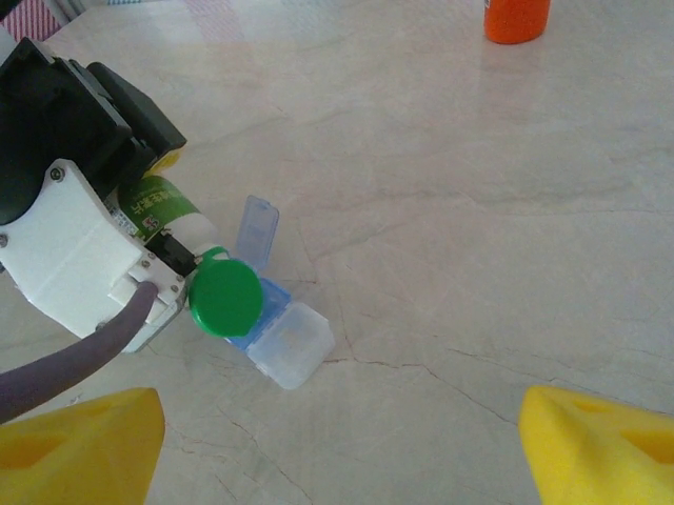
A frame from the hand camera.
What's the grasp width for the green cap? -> 3.6 centimetres
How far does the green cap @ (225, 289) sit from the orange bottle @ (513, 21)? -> 33.4 centimetres
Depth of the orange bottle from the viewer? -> 34.9 centimetres
